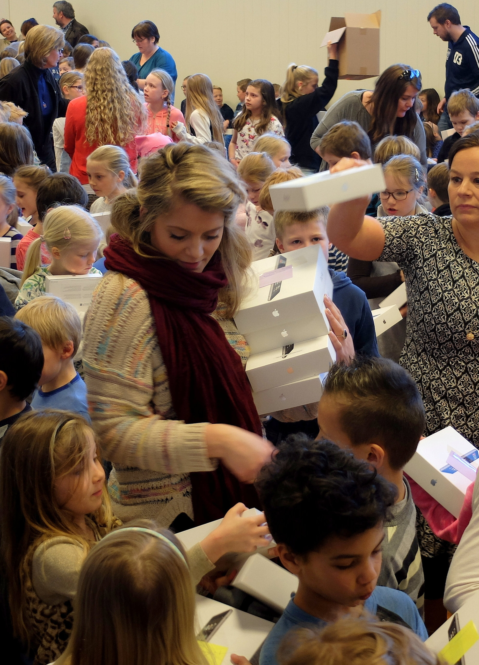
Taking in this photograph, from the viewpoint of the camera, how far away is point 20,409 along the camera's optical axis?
199 cm

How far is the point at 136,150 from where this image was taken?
497 cm

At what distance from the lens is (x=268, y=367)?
5.74 ft

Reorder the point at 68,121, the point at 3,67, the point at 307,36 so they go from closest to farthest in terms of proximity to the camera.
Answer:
the point at 68,121
the point at 3,67
the point at 307,36

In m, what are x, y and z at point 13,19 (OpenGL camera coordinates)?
(-4.44, 6.14, -12.56)

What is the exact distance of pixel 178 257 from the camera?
4.96ft

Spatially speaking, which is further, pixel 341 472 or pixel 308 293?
pixel 308 293

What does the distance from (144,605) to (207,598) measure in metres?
0.30

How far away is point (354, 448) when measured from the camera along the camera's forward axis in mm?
1589

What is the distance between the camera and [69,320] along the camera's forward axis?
7.77 feet

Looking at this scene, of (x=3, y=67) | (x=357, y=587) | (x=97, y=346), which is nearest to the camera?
(x=357, y=587)

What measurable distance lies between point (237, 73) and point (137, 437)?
10535 millimetres

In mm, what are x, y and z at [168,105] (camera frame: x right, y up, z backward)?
(-627, 2020, -5688)

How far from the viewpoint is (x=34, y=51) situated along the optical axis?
5695 millimetres

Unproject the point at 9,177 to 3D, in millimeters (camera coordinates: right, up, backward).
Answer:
(-1564, 1057, -4355)

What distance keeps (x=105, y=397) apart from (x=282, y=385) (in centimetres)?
54

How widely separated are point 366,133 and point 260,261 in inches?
88.9

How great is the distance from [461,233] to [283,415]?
786mm

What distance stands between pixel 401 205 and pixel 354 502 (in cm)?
254

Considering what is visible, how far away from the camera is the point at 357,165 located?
1.57 metres

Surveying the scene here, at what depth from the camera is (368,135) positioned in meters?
4.27

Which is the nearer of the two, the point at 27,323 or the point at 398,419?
the point at 398,419

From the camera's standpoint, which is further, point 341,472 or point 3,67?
point 3,67
